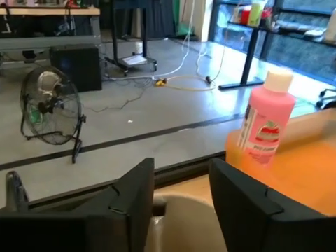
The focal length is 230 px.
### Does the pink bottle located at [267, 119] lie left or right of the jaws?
Right.

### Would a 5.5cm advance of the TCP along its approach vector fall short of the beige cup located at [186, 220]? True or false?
False

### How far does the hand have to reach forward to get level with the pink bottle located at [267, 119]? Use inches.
6.1in in the pointing direction.

